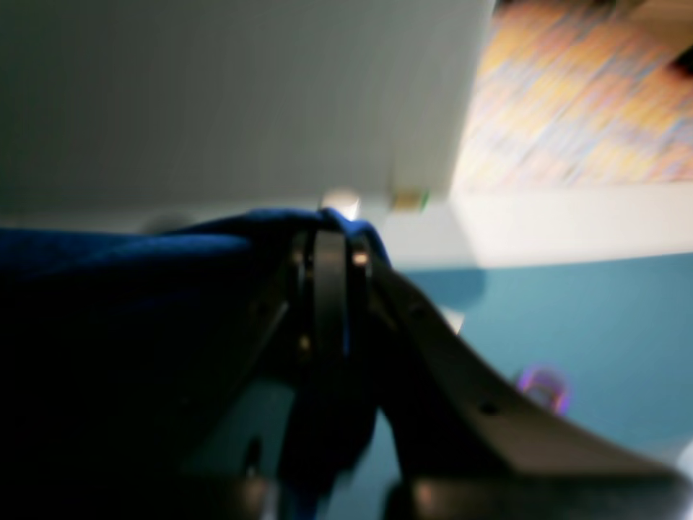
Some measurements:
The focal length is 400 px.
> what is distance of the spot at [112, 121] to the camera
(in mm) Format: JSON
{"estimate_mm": 483}
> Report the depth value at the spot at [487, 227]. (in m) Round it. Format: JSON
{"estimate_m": 0.55}
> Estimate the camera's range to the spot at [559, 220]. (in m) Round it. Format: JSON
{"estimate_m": 0.57}
